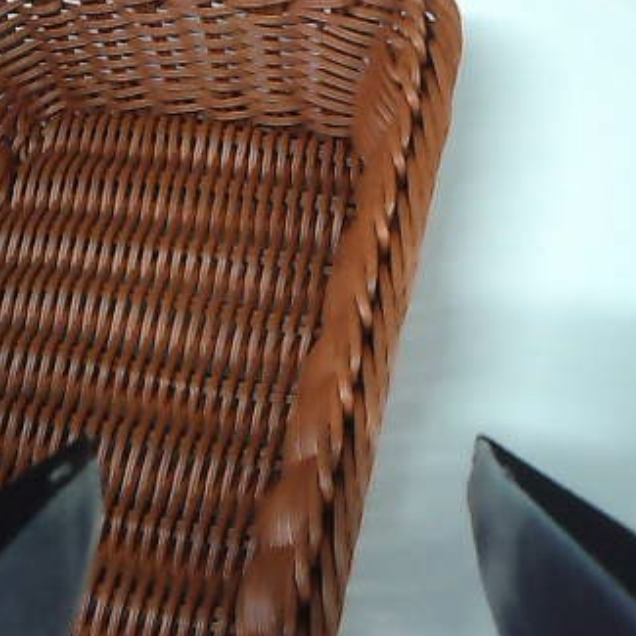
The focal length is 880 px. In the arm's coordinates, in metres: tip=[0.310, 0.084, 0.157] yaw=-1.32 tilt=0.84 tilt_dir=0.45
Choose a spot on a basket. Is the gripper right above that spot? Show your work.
Basket: at (134, 216)
Going straight down, the gripper lands at: (378, 584)
Error right in the picture: about -0.079 m
Error up in the picture: about 0.121 m
Picture right, in the arm's axes = (cos(yaw), sin(yaw)) = (cos(-1.32), sin(-1.32)) = (0.248, -0.969)
Picture up, in the arm's axes = (-sin(yaw), cos(yaw)) = (0.969, 0.248)
Move = error right * picture right + error up * picture up = -0.079 * (0.248, -0.969) + 0.121 * (0.969, 0.248) = (0.098, 0.107) m
Target = tip + move = (0.310, 0.084) + (0.098, 0.107) = (0.408, 0.191) m
Length of the move = sqrt(0.098^2 + 0.107^2) = 0.145 m
Lined up (within 0.02 m)? 0.145 >= 0.02, so no
